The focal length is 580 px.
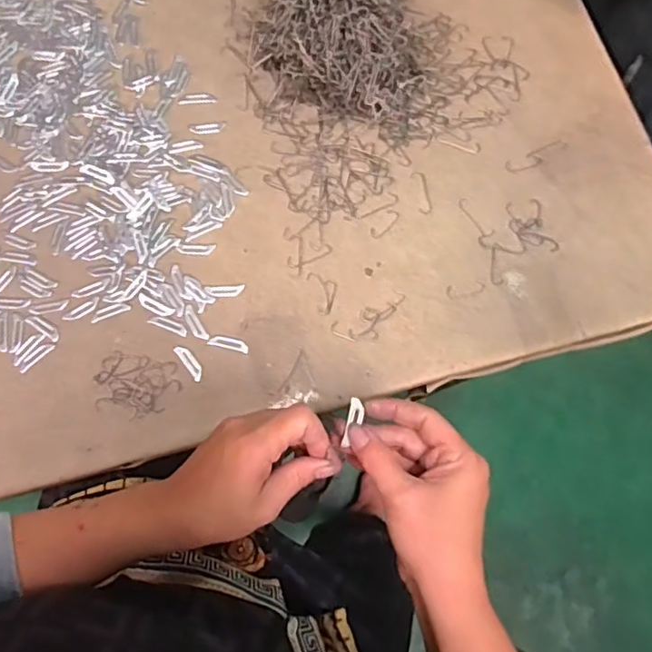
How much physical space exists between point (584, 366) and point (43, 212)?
1280 millimetres

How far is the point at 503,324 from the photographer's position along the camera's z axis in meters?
0.541

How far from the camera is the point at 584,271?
563 millimetres

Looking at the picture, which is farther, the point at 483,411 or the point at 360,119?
the point at 483,411

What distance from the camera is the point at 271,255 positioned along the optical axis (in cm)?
52.3

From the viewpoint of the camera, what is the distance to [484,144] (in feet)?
1.914

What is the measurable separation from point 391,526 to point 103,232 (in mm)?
344

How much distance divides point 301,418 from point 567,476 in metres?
1.134

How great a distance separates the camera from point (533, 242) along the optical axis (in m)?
0.564

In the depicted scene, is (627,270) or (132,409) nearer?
(132,409)

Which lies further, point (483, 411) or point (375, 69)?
point (483, 411)

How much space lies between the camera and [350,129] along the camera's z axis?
1.847 feet

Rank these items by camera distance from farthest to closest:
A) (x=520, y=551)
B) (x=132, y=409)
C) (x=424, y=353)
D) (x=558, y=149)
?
(x=520, y=551) > (x=558, y=149) > (x=424, y=353) > (x=132, y=409)

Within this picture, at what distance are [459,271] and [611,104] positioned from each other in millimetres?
227

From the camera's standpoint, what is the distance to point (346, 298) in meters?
0.523

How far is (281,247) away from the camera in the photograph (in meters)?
0.526

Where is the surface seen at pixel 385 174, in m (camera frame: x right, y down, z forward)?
(0.050, -0.139, 0.560)

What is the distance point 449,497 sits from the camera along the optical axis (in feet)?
1.196

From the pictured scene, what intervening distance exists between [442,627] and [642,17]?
72.0 centimetres

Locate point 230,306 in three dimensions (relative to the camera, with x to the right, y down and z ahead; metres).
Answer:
(-0.086, -0.017, 0.506)

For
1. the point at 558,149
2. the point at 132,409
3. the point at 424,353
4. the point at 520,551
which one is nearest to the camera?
the point at 132,409

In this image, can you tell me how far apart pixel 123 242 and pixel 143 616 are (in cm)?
31.8

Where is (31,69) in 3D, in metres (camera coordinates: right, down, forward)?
(-0.288, -0.251, 0.531)
